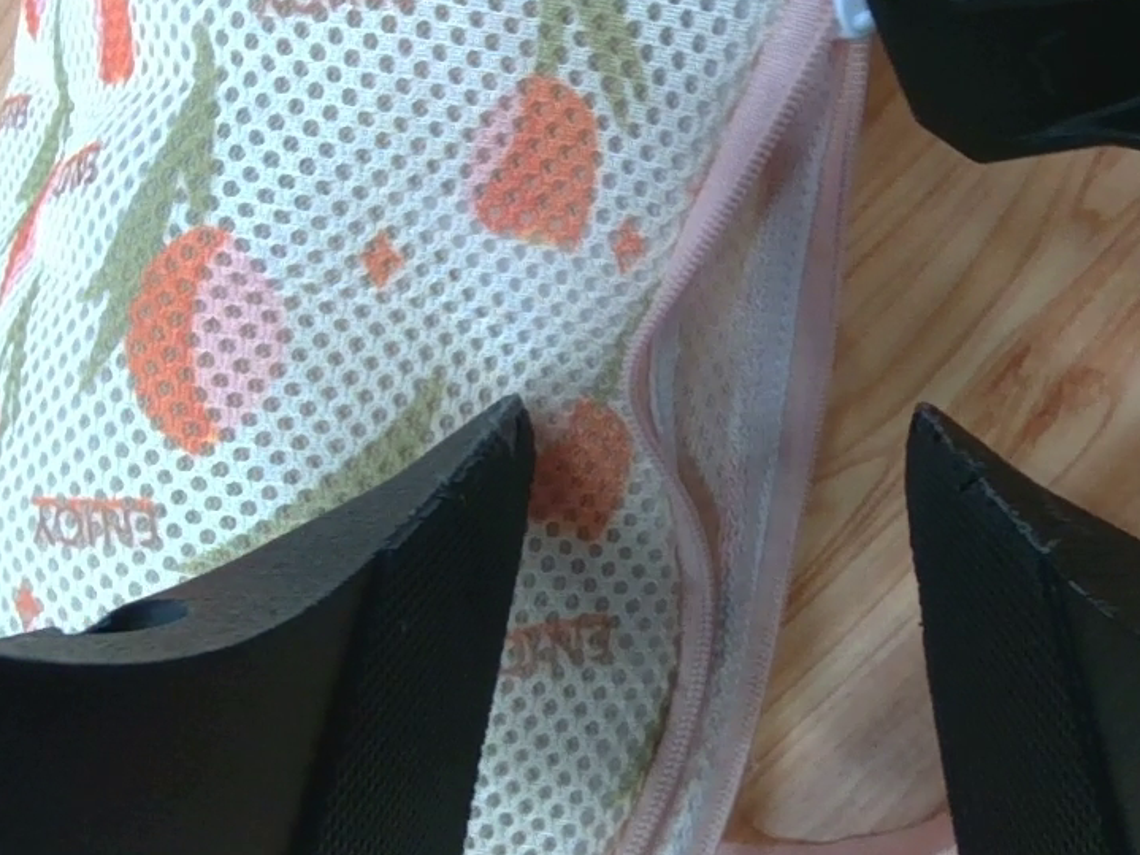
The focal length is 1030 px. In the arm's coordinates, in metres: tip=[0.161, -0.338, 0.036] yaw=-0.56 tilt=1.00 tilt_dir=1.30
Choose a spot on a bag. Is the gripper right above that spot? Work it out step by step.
Bag: pixel (406, 80)
Going straight down, the gripper lands at: (714, 434)
Error right in the picture ≈ -0.030 m
Error up in the picture ≈ 0.046 m
Picture right, in the arm's axes = (cos(yaw), sin(yaw)) = (cos(-0.56), sin(-0.56)) = (0.847, -0.531)
Picture up, in the arm's axes = (-sin(yaw), cos(yaw)) = (0.531, 0.847)
Move = error right × picture right + error up × picture up = -0.030 × (0.847, -0.531) + 0.046 × (0.531, 0.847) = (-0.001, 0.055) m
Target = tip + move = (0.161, -0.338) + (-0.001, 0.055) = (0.160, -0.283) m
Distance to move = √((-0.001)² + 0.055²) = 0.055 m
Lined up (within 0.02 m)? 0.055 ≥ 0.02, so no
